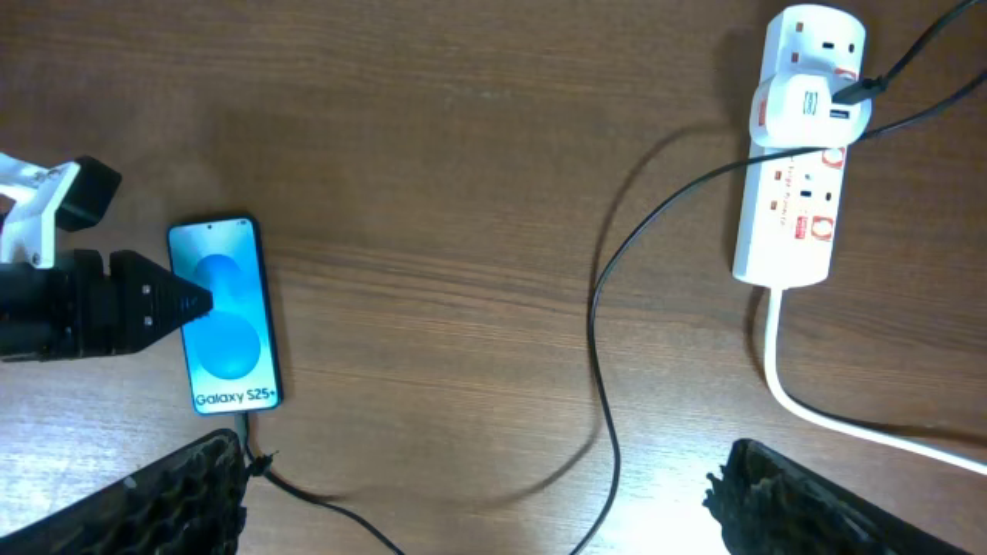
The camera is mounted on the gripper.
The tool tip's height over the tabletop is 0.313 m.
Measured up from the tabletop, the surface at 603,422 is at 0.000 m.
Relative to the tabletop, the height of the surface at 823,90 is 0.060 m.
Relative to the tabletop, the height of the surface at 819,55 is 0.028 m.
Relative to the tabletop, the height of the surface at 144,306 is 0.083 m.
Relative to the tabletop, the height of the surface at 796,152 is 0.032 m.
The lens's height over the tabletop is 0.406 m.
